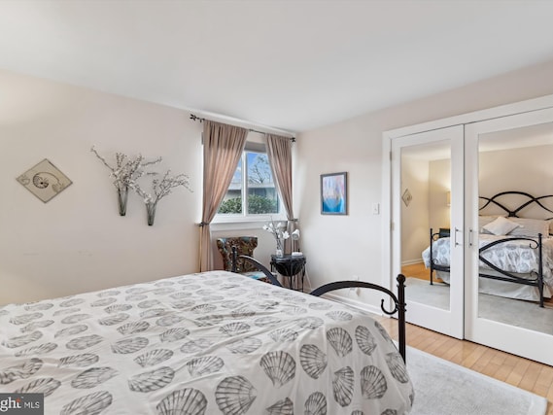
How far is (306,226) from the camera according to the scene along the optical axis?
14.8 feet

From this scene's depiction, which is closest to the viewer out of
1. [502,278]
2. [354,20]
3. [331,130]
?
[354,20]

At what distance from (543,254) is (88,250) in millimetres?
4213

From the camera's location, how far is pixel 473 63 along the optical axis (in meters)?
2.36

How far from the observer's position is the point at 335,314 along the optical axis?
1.48 meters

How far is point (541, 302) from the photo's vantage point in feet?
7.78

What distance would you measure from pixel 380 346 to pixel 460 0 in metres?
2.04

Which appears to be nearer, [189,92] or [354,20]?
[354,20]

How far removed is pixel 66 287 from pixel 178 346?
2287 millimetres

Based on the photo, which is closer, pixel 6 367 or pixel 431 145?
pixel 6 367

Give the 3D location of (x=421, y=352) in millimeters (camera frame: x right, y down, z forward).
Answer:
(1325, 1322, 2536)

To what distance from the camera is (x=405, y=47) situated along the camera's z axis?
2137 mm

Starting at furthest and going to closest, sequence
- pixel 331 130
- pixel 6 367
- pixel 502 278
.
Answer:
pixel 331 130 > pixel 502 278 > pixel 6 367

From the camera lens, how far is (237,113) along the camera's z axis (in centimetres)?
367

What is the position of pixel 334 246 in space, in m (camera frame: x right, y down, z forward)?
(0.85, 0.56, 4.07)

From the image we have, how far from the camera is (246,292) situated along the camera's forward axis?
6.46 ft

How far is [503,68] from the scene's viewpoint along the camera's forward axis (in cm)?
243

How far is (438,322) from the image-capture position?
2.95 meters

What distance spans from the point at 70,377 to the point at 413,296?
3.19m

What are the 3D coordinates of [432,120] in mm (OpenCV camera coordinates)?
(1707, -954, 3018)

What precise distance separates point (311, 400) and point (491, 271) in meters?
2.48

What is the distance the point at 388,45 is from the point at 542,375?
2.83m

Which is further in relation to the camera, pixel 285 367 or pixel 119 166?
pixel 119 166
